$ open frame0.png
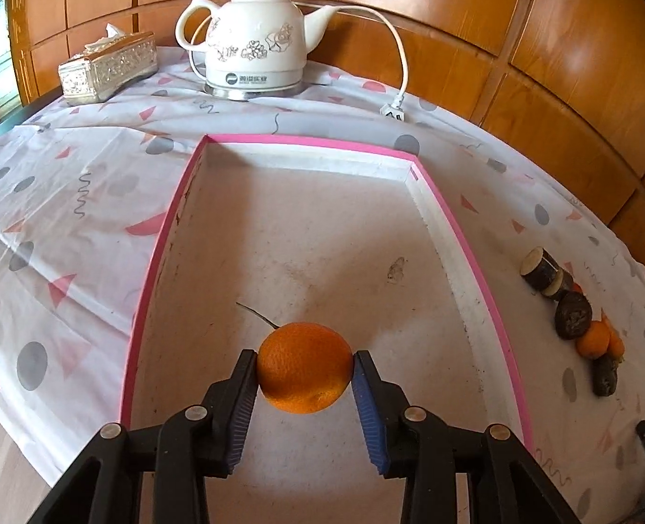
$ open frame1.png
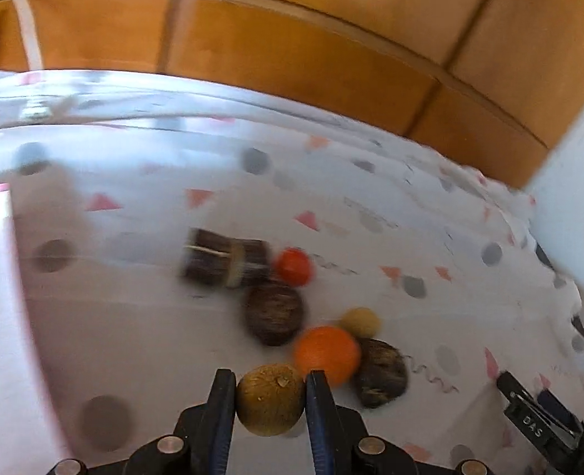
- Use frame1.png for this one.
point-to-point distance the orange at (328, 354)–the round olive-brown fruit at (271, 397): 9.6 cm
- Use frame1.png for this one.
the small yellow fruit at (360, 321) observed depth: 23.7 cm
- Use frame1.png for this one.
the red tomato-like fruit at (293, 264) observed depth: 24.9 cm
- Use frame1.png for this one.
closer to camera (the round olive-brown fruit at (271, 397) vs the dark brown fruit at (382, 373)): The round olive-brown fruit
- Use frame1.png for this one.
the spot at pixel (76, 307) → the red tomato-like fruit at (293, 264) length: 15.2 cm
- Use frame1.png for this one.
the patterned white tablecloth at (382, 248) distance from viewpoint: 34.1 cm
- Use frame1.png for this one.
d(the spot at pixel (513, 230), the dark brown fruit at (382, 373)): 45.1 cm
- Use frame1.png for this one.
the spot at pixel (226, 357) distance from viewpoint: 19.5 cm
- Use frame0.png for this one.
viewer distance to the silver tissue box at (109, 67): 30.7 cm
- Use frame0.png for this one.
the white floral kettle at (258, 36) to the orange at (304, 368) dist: 38.0 cm
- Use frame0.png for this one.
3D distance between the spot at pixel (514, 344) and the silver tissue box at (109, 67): 64.5 cm
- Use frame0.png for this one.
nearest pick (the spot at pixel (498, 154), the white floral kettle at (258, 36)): The white floral kettle at (258, 36)
